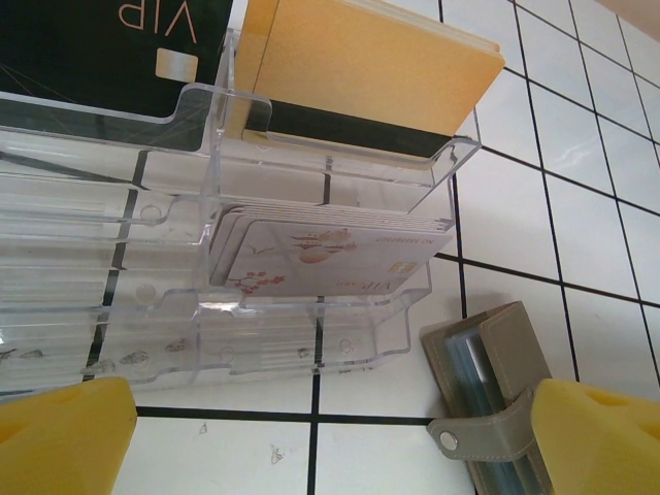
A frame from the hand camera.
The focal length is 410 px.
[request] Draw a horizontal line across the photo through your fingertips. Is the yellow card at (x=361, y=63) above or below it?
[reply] Above
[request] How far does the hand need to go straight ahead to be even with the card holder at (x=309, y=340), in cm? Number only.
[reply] 9.5
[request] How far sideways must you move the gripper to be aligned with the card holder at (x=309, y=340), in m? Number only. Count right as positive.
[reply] -0.011
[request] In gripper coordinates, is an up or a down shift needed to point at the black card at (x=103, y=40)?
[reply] up
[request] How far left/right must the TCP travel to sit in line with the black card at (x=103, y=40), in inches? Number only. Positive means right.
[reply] -2.4
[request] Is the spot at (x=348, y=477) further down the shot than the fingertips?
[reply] Yep
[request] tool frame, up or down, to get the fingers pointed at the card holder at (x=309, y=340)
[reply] down
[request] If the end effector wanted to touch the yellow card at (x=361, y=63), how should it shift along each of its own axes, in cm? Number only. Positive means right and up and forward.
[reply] 0.9, 6.8, 7.6
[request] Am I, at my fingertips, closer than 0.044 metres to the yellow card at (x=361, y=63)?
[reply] Nope
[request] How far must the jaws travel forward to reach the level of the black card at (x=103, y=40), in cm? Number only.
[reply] 5.0
